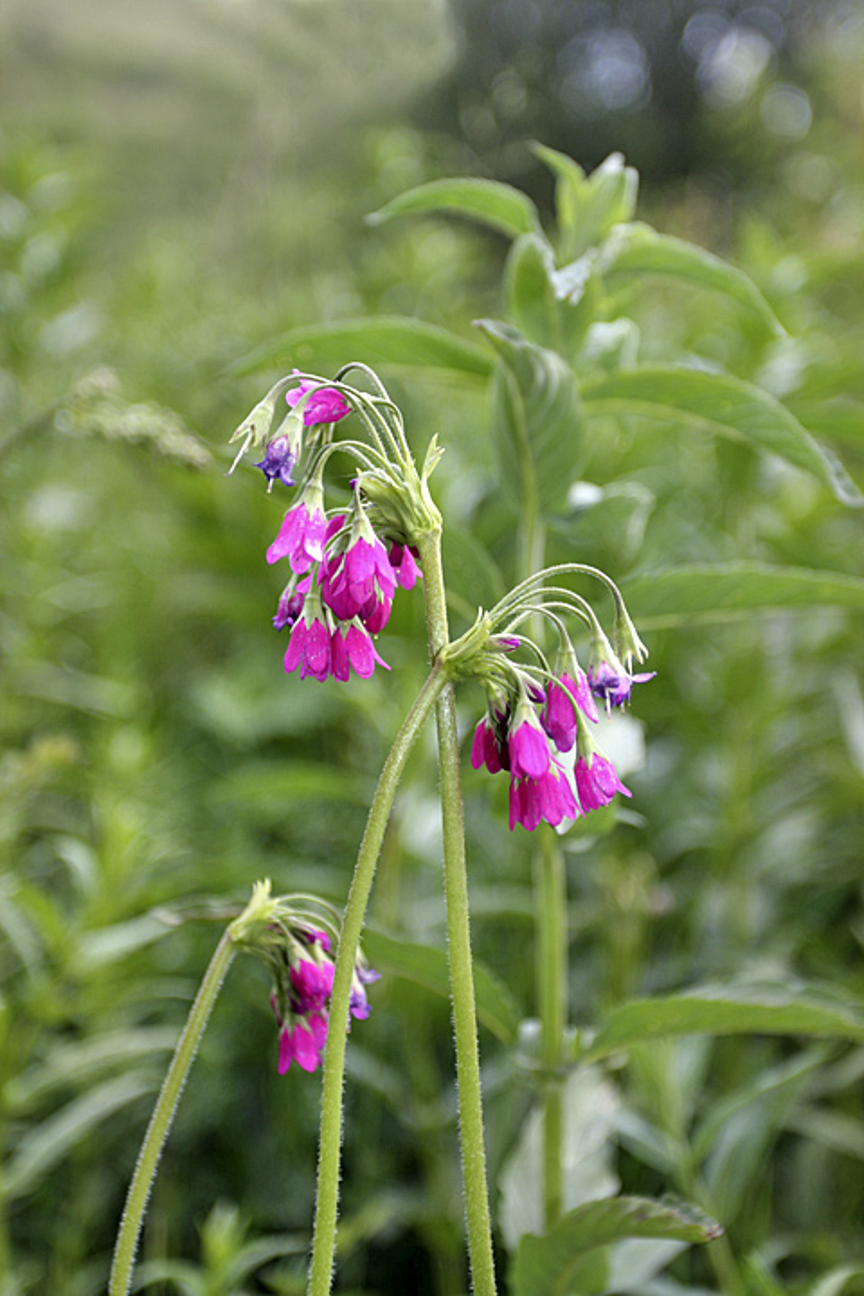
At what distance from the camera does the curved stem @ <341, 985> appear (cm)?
31.3 cm
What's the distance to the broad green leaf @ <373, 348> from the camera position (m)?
0.460 m
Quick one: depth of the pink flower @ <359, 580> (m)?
0.316 m
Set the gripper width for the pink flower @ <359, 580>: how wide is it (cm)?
1.5 cm
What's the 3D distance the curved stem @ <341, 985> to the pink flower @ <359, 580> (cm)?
8.1 cm
